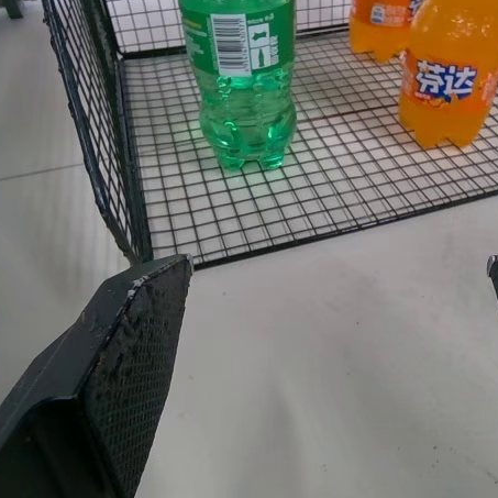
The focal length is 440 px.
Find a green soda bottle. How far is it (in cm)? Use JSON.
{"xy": [236, 11], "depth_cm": 21.4}
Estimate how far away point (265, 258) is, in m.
0.220
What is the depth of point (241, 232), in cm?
23.4
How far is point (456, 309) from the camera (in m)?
0.201
